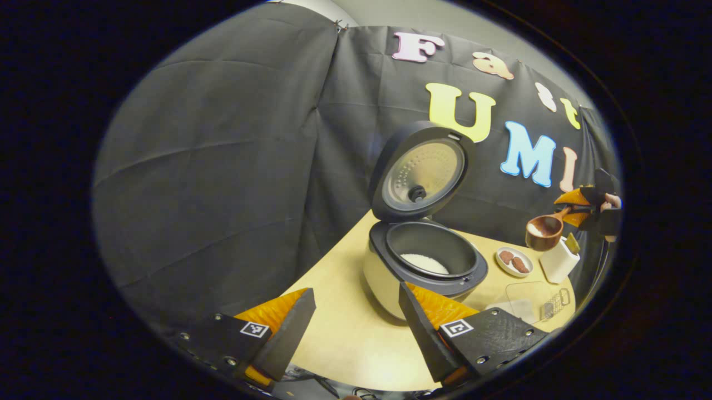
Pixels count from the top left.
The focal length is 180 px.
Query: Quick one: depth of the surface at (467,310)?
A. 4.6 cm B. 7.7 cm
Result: B.
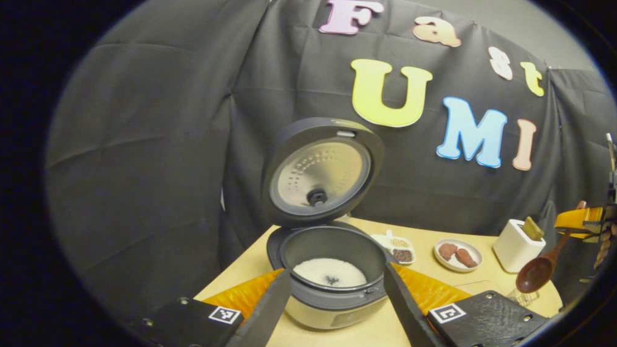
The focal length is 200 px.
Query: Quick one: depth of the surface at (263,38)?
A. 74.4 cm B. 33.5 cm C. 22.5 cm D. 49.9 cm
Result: A.
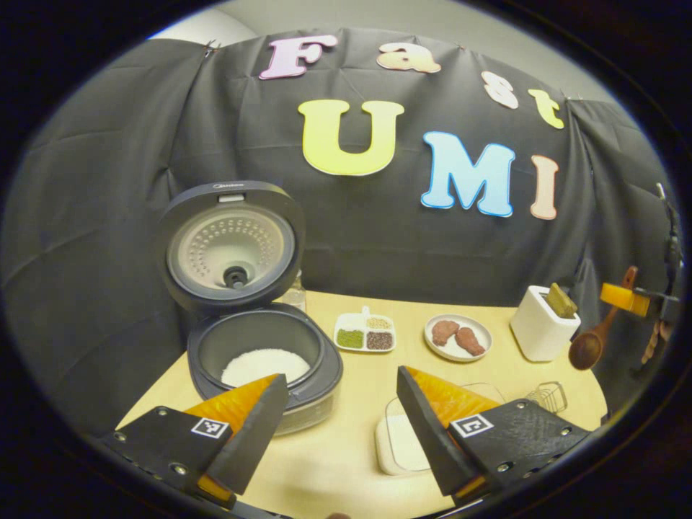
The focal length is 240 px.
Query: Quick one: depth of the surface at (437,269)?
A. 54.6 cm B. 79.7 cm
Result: B.
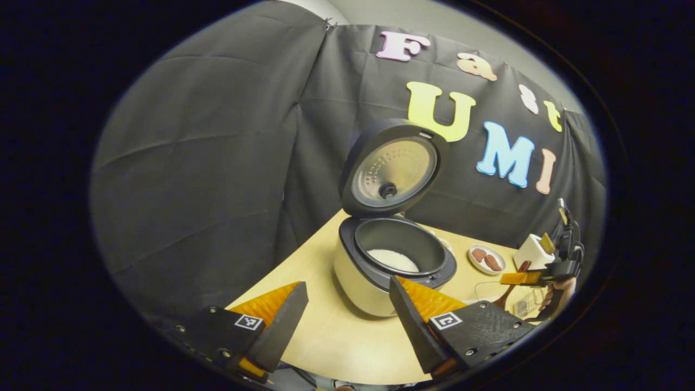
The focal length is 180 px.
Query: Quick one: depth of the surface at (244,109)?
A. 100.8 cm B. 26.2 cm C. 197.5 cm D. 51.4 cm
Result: D.
